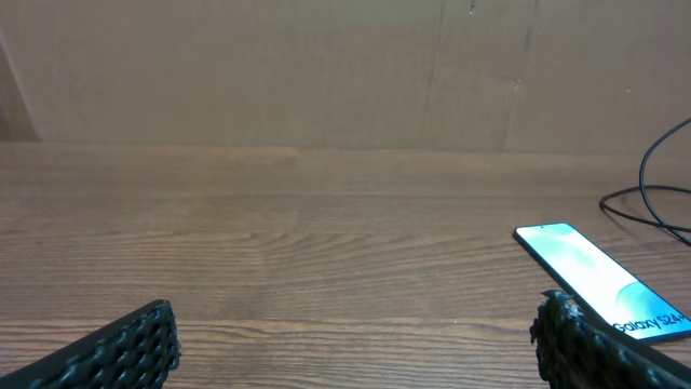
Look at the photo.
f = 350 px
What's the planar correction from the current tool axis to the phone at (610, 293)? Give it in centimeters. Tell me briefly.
Move the gripper 24.7 cm right and 15.3 cm down.
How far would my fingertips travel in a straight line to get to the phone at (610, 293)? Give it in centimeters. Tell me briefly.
34.2 cm, roughly.
